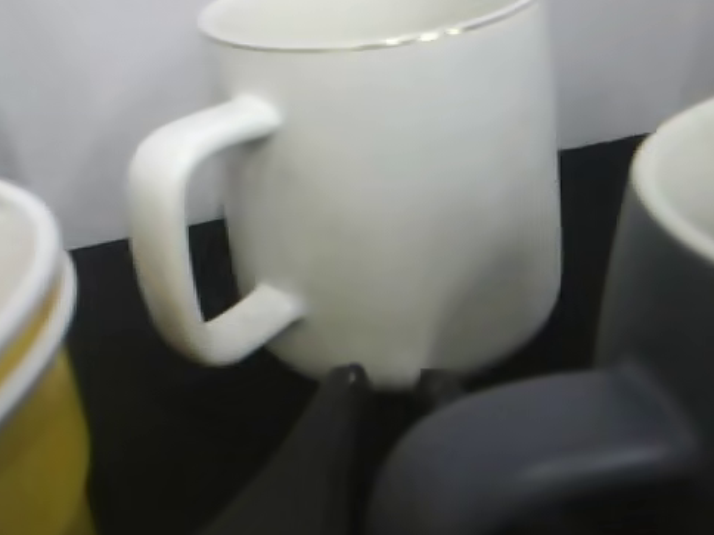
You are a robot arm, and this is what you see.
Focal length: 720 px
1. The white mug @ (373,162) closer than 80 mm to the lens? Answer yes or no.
No.
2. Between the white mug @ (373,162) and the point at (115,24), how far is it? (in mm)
122 mm.
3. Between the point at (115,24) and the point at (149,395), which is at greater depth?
The point at (115,24).
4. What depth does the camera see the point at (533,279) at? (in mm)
177 mm.
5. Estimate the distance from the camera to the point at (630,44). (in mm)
263 mm.
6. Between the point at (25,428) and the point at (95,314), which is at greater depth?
The point at (95,314).
